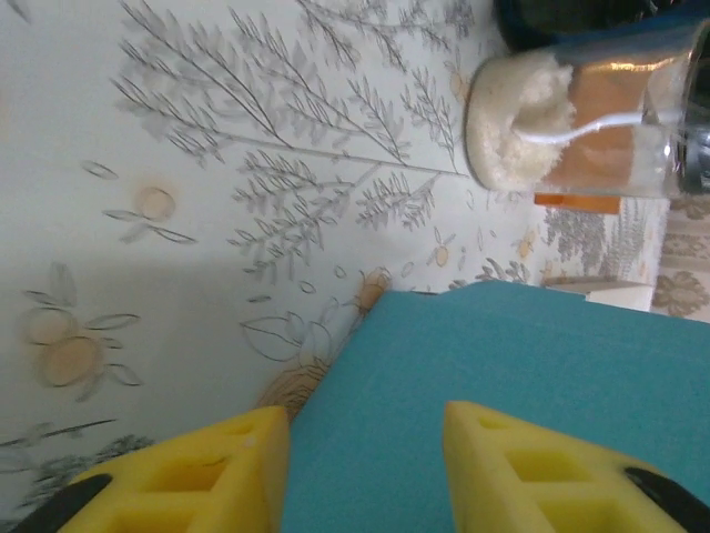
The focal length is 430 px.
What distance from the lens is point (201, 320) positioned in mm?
124

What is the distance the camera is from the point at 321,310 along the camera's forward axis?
156 millimetres

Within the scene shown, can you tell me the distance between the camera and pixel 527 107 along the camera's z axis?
0.179 meters

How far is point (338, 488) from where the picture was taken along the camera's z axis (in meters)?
0.116

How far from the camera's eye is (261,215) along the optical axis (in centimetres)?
13.2

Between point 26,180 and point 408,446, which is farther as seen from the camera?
point 408,446

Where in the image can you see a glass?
(577,122)

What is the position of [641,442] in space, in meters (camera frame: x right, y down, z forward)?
(0.065, 0.040, 0.098)

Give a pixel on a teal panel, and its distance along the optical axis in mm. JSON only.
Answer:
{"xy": [510, 389], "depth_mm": 121}

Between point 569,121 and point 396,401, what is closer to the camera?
point 396,401

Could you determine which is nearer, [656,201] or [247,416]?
[247,416]

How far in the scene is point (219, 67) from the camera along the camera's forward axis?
0.115m

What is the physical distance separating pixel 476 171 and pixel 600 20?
0.076 m

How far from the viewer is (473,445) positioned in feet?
0.236

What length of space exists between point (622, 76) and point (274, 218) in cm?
13.4

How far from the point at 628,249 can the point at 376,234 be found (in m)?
0.396

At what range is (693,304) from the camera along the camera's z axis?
59.2cm

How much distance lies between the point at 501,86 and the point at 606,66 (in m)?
0.041

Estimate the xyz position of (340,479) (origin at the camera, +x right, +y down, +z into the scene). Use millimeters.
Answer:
(-5, 58, 118)
